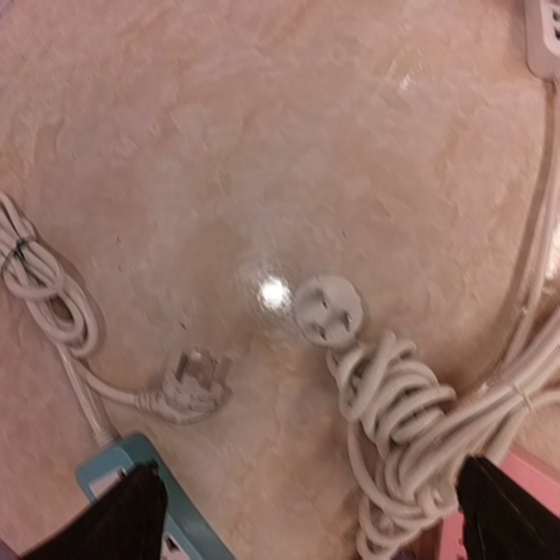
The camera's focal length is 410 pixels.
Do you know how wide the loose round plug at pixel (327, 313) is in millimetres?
roughly 35 mm
